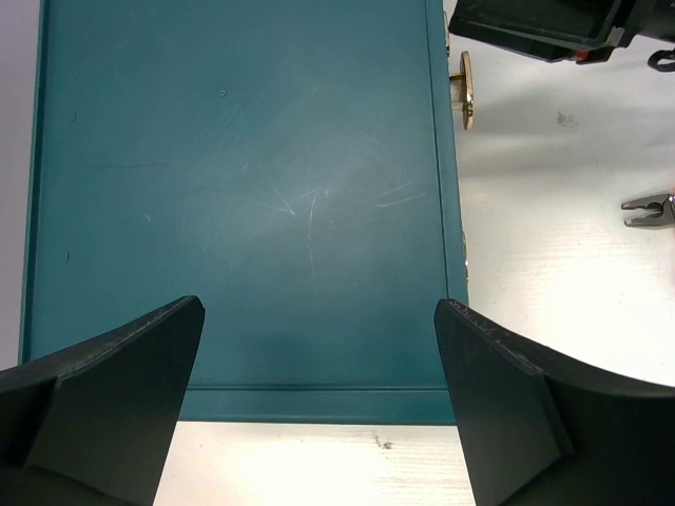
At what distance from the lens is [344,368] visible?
180mm

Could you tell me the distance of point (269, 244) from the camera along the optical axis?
196 mm

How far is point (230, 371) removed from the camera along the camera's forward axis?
0.191m

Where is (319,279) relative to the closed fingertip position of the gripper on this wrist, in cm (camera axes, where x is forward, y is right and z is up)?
(3.9, -0.1, 0.8)

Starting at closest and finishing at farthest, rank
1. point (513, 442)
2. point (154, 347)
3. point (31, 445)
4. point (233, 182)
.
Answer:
point (31, 445)
point (513, 442)
point (154, 347)
point (233, 182)

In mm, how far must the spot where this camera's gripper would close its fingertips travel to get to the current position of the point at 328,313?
36

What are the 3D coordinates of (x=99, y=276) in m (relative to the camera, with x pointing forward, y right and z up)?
(0.214, -0.123, -0.009)

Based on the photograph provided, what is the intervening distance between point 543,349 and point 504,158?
0.350 m

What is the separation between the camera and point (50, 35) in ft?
0.799

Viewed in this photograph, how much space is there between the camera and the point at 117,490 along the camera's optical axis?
0.092 m

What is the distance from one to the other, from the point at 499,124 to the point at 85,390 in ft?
1.383

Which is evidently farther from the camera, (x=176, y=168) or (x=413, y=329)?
(x=176, y=168)

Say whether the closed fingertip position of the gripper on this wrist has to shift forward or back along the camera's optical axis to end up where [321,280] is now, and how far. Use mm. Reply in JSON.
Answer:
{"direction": "forward", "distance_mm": 39}

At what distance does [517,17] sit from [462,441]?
23.3 centimetres

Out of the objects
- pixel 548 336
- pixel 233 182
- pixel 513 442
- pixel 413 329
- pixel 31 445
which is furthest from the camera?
pixel 548 336

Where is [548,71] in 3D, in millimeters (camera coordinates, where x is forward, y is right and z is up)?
(403, 213, 186)

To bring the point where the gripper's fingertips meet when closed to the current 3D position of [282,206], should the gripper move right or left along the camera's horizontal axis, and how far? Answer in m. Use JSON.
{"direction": "left", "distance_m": 0.019}

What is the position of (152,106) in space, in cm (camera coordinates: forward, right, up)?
(22.2, -9.8, 8.3)

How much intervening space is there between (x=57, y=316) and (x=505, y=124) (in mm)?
404

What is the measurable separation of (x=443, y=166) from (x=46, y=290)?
21.5 cm

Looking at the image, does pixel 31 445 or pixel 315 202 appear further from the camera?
pixel 315 202

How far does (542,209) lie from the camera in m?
0.388

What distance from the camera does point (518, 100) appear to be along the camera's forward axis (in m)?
0.406

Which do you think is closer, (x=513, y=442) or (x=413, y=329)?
(x=513, y=442)

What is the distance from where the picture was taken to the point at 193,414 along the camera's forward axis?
19.0 cm

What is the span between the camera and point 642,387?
0.070 m

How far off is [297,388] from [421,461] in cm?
26.1
